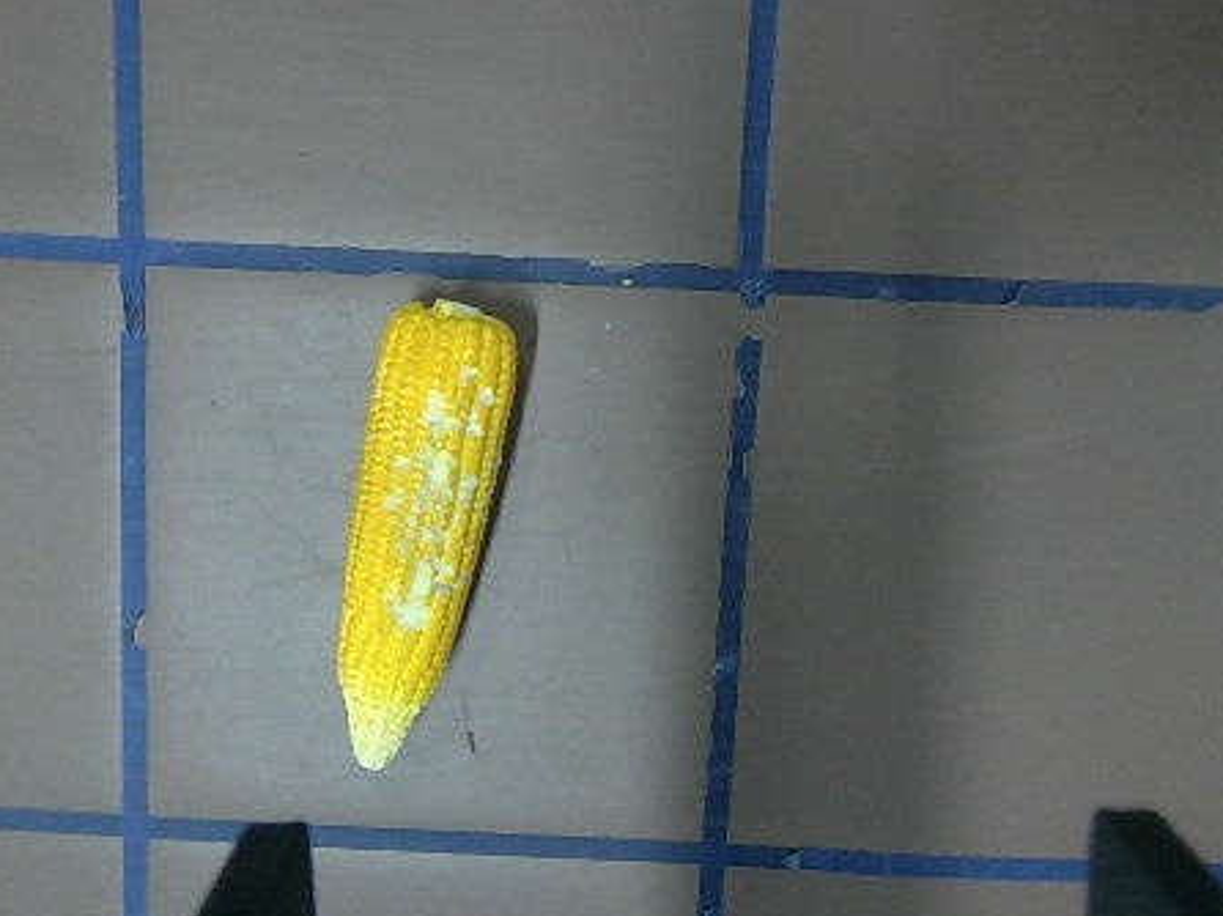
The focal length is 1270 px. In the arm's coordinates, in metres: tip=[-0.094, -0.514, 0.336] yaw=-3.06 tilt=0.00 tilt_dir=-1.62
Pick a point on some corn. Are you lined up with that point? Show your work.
Corn: at (448, 360)
Going straight down, the gripper lands at: (629, 442)
Gap right in the picture ≈ -0.064 m
Gap up in the picture ≈ 0.037 m
Picture right, in the arm's axes = (cos(yaw), sin(yaw)) = (cos(-3.06), sin(-3.06)) = (-0.997, -0.082)
Picture up, in the arm's axes = (-sin(yaw), cos(yaw)) = (0.082, -0.997)
Move = gap right × picture right + gap up × picture up = -0.064 × (-0.997, -0.082) + 0.037 × (0.082, -0.997) = (0.067, -0.032) m
Target = tip + move = (-0.094, -0.514) + (0.067, -0.032) = (-0.027, -0.546) m
Length of the move = √(0.067² + (-0.032)²) = 0.074 m
Lined up (within 0.02 m)? 0.074 ≥ 0.02, so no
